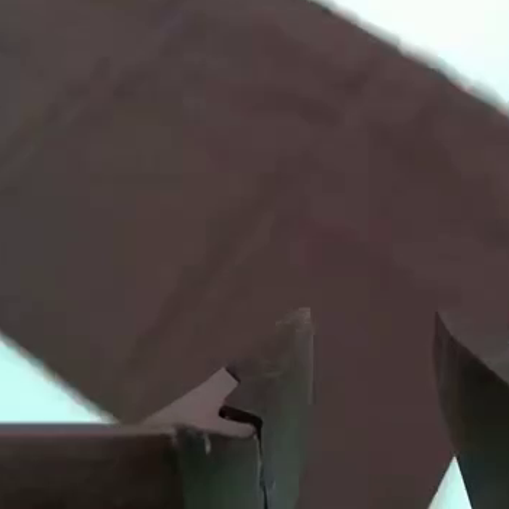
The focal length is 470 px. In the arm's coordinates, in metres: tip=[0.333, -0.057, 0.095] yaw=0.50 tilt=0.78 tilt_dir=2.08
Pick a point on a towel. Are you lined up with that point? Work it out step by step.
Towel: pixel (222, 177)
Where the gripper would land if it went straight down: (353, 384)
Error right in the image ~ -0.058 m
Error up in the image ~ 0.093 m
Image right, in the arm's axes = (cos(yaw), sin(yaw)) = (cos(0.50), sin(0.50)) = (0.878, 0.479)
Image up, in the arm's axes = (-sin(yaw), cos(yaw)) = (-0.479, 0.878)
Move = error right * image right + error up * image up = -0.058 * (0.878, 0.479) + 0.093 * (-0.479, 0.878) = (-0.095, 0.054) m
Goal = tip + move = (0.333, -0.057) + (-0.095, 0.054) = (0.238, -0.003) m
Distance to move = sqrt((-0.095)**2 + 0.054**2) = 0.109 m
Lined up (within 0.02 m)? 0.109 >= 0.02, so no
